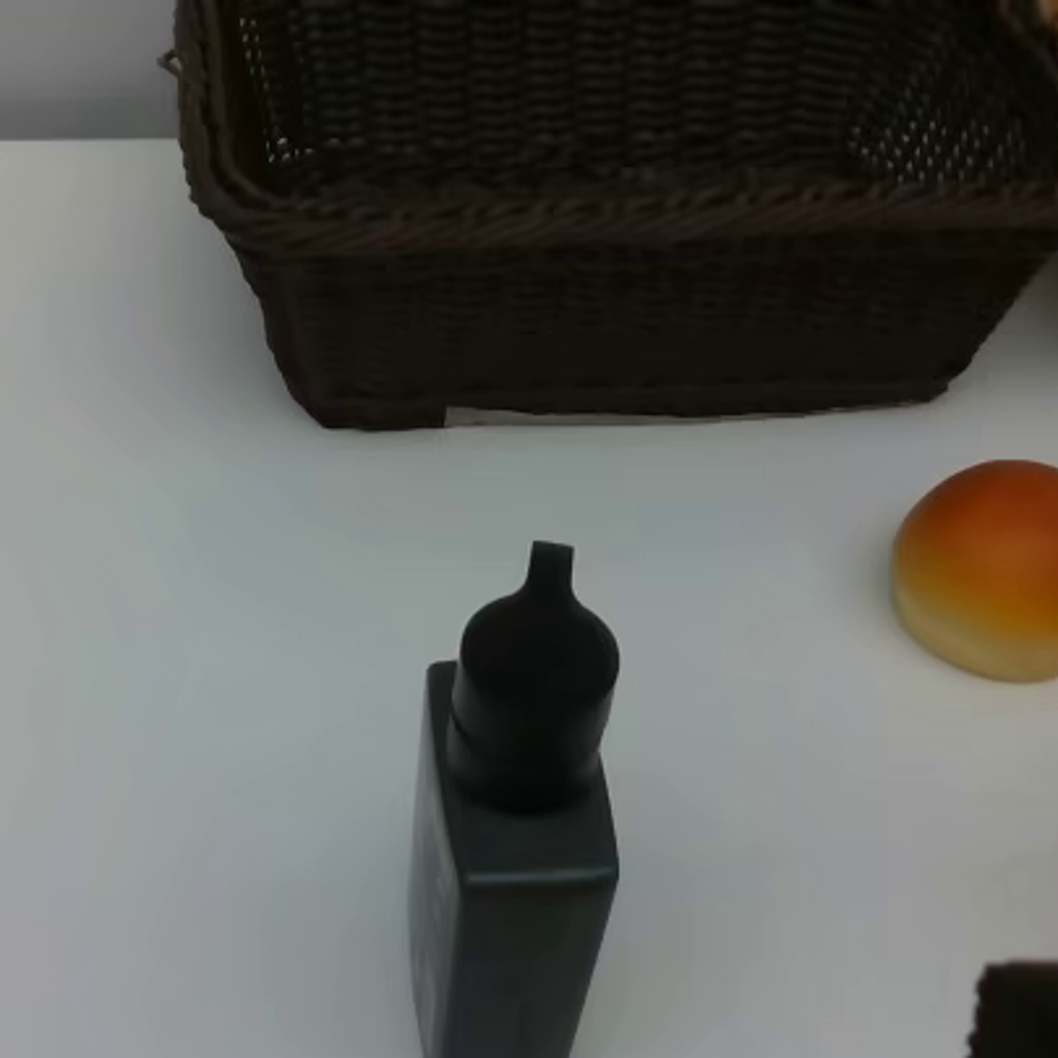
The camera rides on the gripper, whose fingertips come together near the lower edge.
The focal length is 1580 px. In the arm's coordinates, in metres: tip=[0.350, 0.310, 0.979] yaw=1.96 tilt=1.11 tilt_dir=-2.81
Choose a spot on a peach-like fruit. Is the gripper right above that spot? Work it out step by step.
Peach-like fruit: at (1012, 565)
Spot straight below the gripper: below the picture
Gap right in the picture ≈ 0.197 m
Gap up in the picture ≈ 0.254 m
Picture right, in the arm's axes = (cos(yaw), sin(yaw)) = (cos(1.96), sin(1.96)) = (-0.379, 0.925)
Picture up, in the arm's axes = (-sin(yaw), cos(yaw)) = (-0.925, -0.379)
Move = gap right × picture right + gap up × picture up = 0.197 × (-0.379, 0.925) + 0.254 × (-0.925, -0.379) = (-0.310, 0.086) m
New position = tip + move = (0.350, 0.310) + (-0.310, 0.086) = (0.040, 0.396) m
Length of the move = √((-0.310)² + 0.086²) = 0.322 m
Lined up (within 0.02 m)? 0.322 ≥ 0.02, so no
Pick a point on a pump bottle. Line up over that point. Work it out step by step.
Pump bottle: at (518, 865)
Spot straight below the gripper: below the picture
Gap right in the picture ≈ 0.035 m
Gap up in the picture ≈ 0.100 m
Picture right, in the arm's axes = (cos(yaw), sin(yaw)) = (cos(1.96), sin(1.96)) = (-0.379, 0.925)
Picture up, in the arm's axes = (-sin(yaw), cos(yaw)) = (-0.925, -0.379)
Move = gap right × picture right + gap up × picture up = 0.035 × (-0.379, 0.925) + 0.100 × (-0.925, -0.379) = (-0.106, -0.006) m
New position = tip + move = (0.350, 0.310) + (-0.106, -0.006) = (0.244, 0.304) m
Length of the move = √((-0.106)² + (-0.006)²) = 0.106 m
Lined up already (within 0.02 m)? 0.106 ≥ 0.02, so no
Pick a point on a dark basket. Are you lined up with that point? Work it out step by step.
Dark basket: at (649, 314)
Spot straight below the gripper: below the picture
Gap right in the picture ≈ 0.098 m
Gap up in the picture ≈ 0.338 m
Picture right, in the arm's axes = (cos(yaw), sin(yaw)) = (cos(1.96), sin(1.96)) = (-0.379, 0.925)
Picture up, in the arm's axes = (-sin(yaw), cos(yaw)) = (-0.925, -0.379)
Move = gap right × picture right + gap up × picture up = 0.098 × (-0.379, 0.925) + 0.338 × (-0.925, -0.379) = (-0.350, -0.037) m
New position = tip + move = (0.350, 0.310) + (-0.350, -0.037) = (0.000, 0.273) m
Length of the move = √((-0.350)² + (-0.037)²) = 0.352 m
Lined up (within 0.02 m)? 0.352 ≥ 0.02, so no
